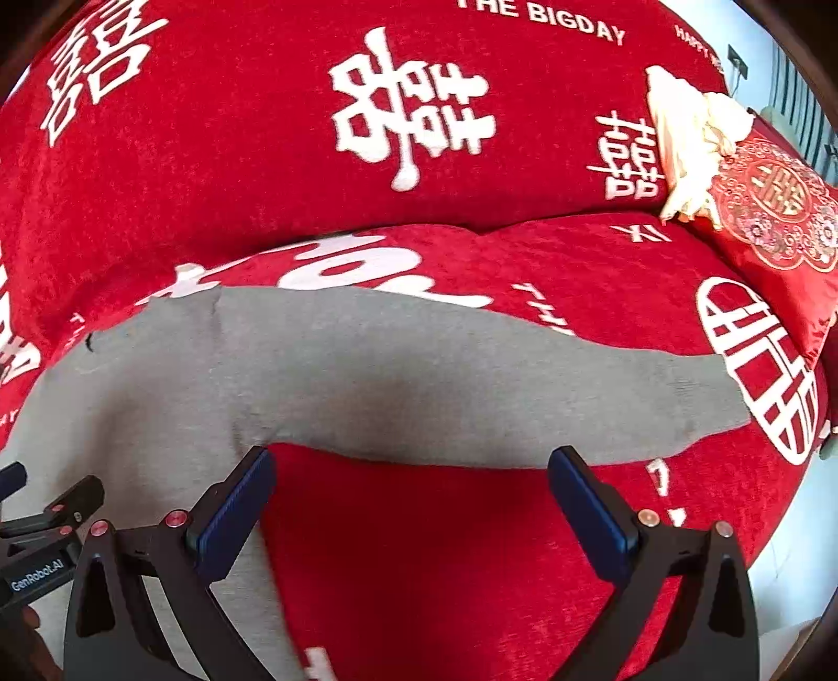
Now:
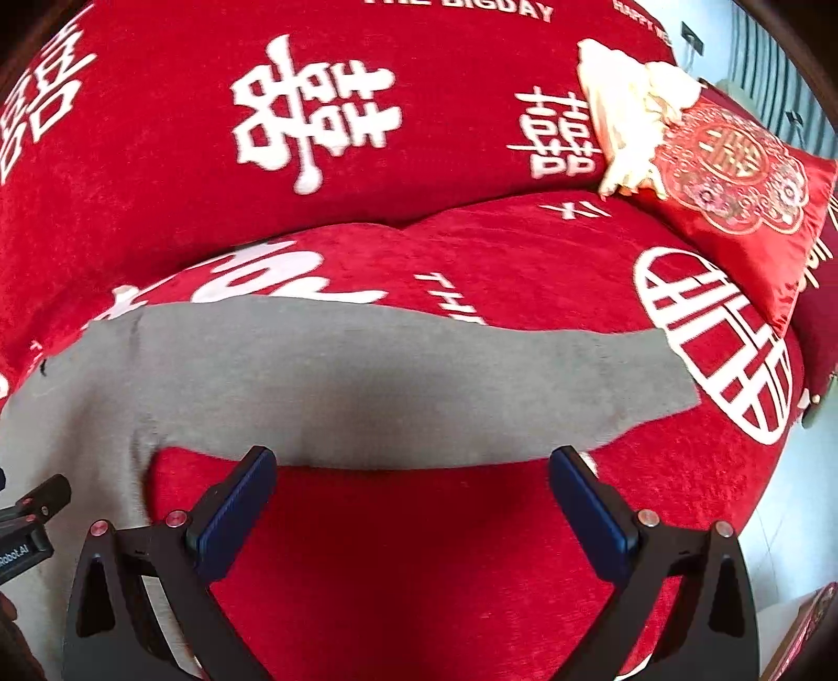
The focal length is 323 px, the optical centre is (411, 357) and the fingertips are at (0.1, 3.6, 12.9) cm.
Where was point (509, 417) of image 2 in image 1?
[611, 425]
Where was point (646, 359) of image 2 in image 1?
[710, 381]
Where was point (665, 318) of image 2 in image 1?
[723, 345]
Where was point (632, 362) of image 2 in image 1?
[700, 383]
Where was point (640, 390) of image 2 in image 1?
[705, 408]
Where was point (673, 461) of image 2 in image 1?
[727, 471]
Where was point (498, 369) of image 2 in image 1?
[598, 381]
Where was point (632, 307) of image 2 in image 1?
[696, 332]
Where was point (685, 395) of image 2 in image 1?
[739, 414]
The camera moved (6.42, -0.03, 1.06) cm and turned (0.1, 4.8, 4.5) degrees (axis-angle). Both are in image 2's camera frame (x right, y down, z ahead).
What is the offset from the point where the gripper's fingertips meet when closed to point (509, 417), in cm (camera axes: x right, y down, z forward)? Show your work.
Same point in image 1: (611, 425)
Lens distortion: too large to triangulate
Estimated depth ≈ 18.6 cm
Right of the camera ≈ 5.9 cm
Down from the camera ≈ 3.6 cm
Offset = (right, down, depth) - fingertips = (5.9, 3.6, 18.6) - (0.1, 3.6, 12.9) = (5.8, 0.0, 5.7) cm
Between the fingers? no
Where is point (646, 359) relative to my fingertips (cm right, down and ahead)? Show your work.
Same point in image 1: (710, 381)
Lens distortion: too large to triangulate
Estimated depth ≈ 20.7 cm
Right of the camera ≈ 18.7 cm
Down from the camera ≈ 0.1 cm
Offset = (right, down, depth) - fingertips = (18.7, 0.1, 20.7) - (0.1, 3.6, 12.9) = (18.6, -3.5, 7.8) cm
Between the fingers? no
